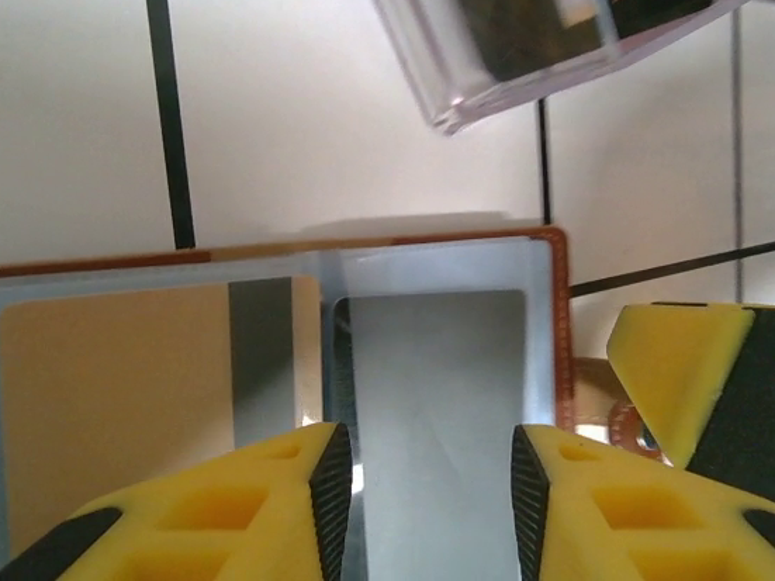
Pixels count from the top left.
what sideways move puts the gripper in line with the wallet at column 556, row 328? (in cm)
Estimate: 3.6 centimetres right.
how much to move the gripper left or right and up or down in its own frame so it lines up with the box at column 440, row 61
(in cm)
Move the gripper 0.3 centimetres right and 5.1 centimetres up.
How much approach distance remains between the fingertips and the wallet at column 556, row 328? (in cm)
About 6.3 centimetres.
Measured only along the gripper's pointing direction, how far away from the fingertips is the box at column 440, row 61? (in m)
Something like 0.081 metres.
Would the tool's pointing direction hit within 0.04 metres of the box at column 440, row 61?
No.
